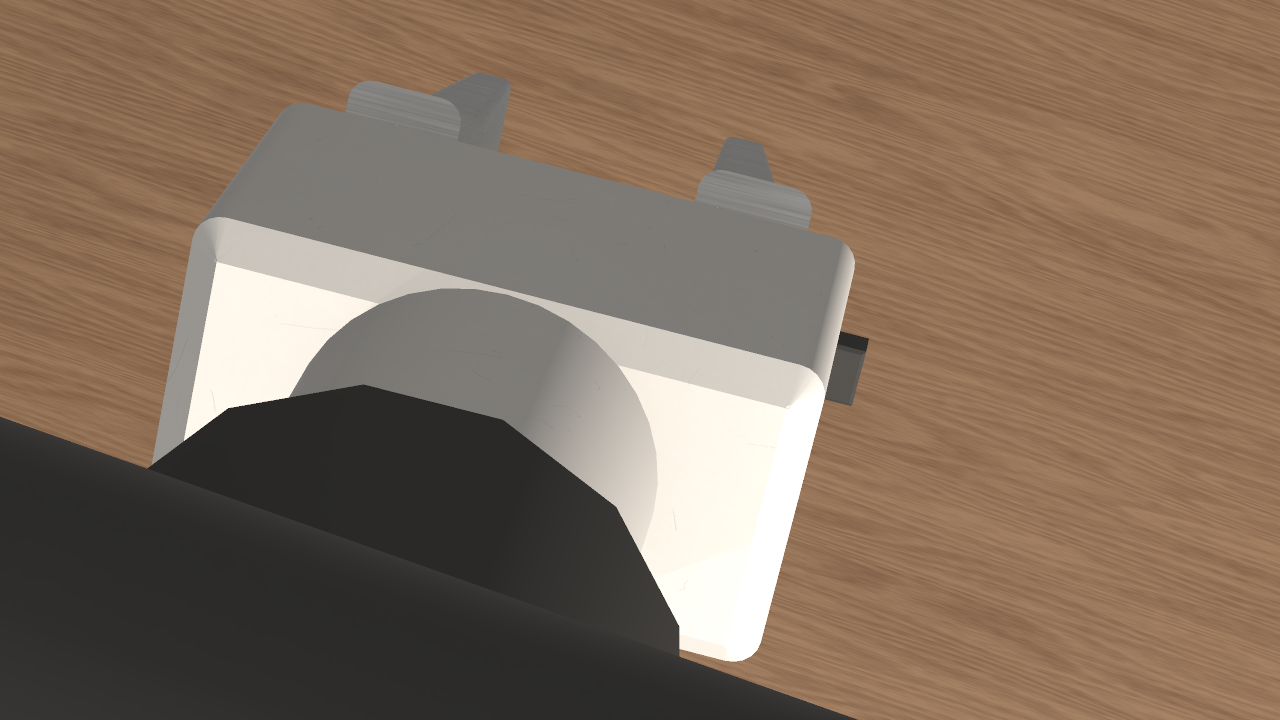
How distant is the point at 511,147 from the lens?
154.5 cm

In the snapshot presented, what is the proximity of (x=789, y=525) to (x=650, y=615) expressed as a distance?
0.249 feet

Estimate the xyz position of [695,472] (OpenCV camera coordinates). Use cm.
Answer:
(0.7, 1.4, 45.7)

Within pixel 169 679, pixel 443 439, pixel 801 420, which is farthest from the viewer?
pixel 801 420

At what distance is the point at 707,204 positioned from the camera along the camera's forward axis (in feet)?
1.669

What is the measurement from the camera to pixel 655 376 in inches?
17.81

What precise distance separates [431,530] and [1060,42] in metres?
1.213

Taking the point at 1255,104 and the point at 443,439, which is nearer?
the point at 443,439

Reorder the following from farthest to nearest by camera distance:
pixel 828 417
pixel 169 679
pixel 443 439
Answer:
1. pixel 828 417
2. pixel 443 439
3. pixel 169 679

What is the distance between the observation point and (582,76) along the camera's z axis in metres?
1.548

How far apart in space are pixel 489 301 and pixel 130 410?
1110 millimetres

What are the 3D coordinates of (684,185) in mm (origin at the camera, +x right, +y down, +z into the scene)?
(19, -75, 1544)

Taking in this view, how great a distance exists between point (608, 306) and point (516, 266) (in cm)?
1.4

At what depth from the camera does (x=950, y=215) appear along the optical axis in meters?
1.543

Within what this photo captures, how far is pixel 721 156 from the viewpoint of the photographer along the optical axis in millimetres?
552

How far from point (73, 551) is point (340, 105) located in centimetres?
123.8

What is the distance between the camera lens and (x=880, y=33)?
154.9 centimetres

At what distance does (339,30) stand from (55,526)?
48.91 inches

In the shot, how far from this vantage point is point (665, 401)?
453 mm

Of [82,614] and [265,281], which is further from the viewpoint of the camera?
[265,281]

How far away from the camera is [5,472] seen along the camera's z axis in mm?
324

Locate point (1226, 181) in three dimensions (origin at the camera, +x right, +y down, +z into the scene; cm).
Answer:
(25.1, -7.6, 154.3)
